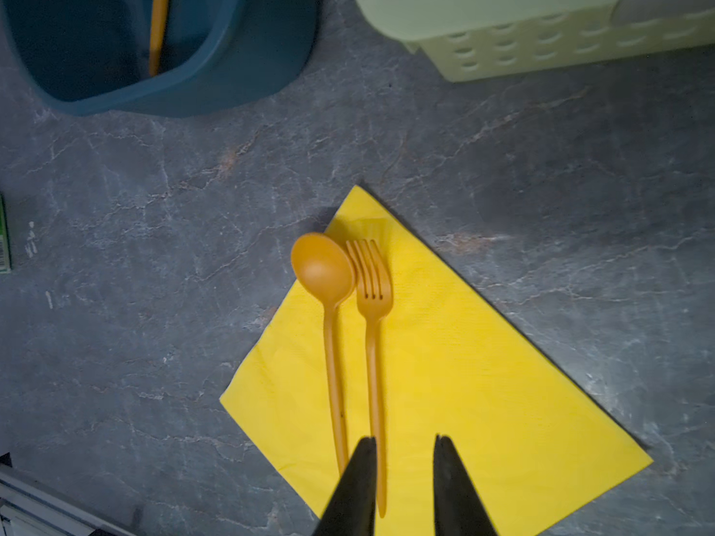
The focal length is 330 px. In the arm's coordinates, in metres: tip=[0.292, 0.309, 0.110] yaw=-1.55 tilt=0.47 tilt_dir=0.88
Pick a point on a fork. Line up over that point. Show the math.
Fork: pixel (374, 283)
Spot straight below the gripper: (400, 455)
Error right in the image ≈ -0.050 m
Error up in the image ≈ 0.026 m
Image right, in the arm's axes = (cos(yaw), sin(yaw)) = (cos(-1.55), sin(-1.55)) = (0.021, -1.000)
Image up, in the arm's axes = (-sin(yaw), cos(yaw)) = (1.000, 0.021)
Move = error right · image right + error up · image up = -0.050 · (0.021, -1.000) + 0.026 · (1.000, 0.021) = (0.025, 0.051) m
New position = tip + move = (0.292, 0.309) + (0.025, 0.051) = (0.317, 0.360) m
Length of the move = √(0.025² + 0.051²) = 0.057 m
Lined up before moving (within 0.02 m)? 0.057 ≥ 0.02, so no
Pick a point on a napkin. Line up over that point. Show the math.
Napkin: pixel (471, 385)
Spot straight below the gripper: (400, 455)
Error right in the image ≈ 0.006 m
Error up in the image ≈ -0.027 m, ignoring height (the point only appears above the landing spot because of the viewpoint)
Image right, in the arm's axes = (cos(yaw), sin(yaw)) = (cos(-1.55), sin(-1.55)) = (0.021, -1.000)
Image up, in the arm's axes = (-sin(yaw), cos(yaw)) = (1.000, 0.021)
Move = error right · image right + error up · image up = 0.006 · (0.021, -1.000) + (-0.027) · (1.000, 0.021) = (-0.027, -0.007) m
New position = tip + move = (0.292, 0.309) + (-0.027, -0.007) = (0.265, 0.302) m
Length of the move = √((-0.027)² + (-0.007)²) = 0.028 m
Lined up before moving (within 0.02 m)? 0.028 ≥ 0.02, so no
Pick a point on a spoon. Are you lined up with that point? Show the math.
Spoon: pixel (322, 266)
Spot straight below the gripper: (400, 455)
Error right in the image ≈ -0.078 m
Error up in the image ≈ 0.035 m
Image right, in the arm's axes = (cos(yaw), sin(yaw)) = (cos(-1.55), sin(-1.55)) = (0.021, -1.000)
Image up, in the arm's axes = (-sin(yaw), cos(yaw)) = (1.000, 0.021)
Move = error right · image right + error up · image up = -0.078 · (0.021, -1.000) + 0.035 · (1.000, 0.021) = (0.033, 0.079) m
New position = tip + move = (0.292, 0.309) + (0.033, 0.079) = (0.325, 0.388) m
Length of the move = √(0.033² + 0.079²) = 0.086 m
Lined up (within 0.02 m)? 0.086 ≥ 0.02, so no
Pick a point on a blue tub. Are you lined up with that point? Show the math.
Blue tub: pixel (239, 38)
Spot straight below the gripper: (400, 455)
Error right in the image ≈ -0.084 m
Error up in the image ≈ 0.130 m
Image right, in the arm's axes = (cos(yaw), sin(yaw)) = (cos(-1.55), sin(-1.55)) = (0.021, -1.000)
Image up, in the arm's axes = (-sin(yaw), cos(yaw)) = (1.000, 0.021)
Move = error right · image right + error up · image up = -0.084 · (0.021, -1.000) + 0.130 · (1.000, 0.021) = (0.128, 0.087) m
New position = tip + move = (0.292, 0.309) + (0.128, 0.087) = (0.420, 0.396) m
Length of the move = √(0.128² + 0.087²) = 0.155 m
Lined up (within 0.02 m)? 0.155 ≥ 0.02, so no
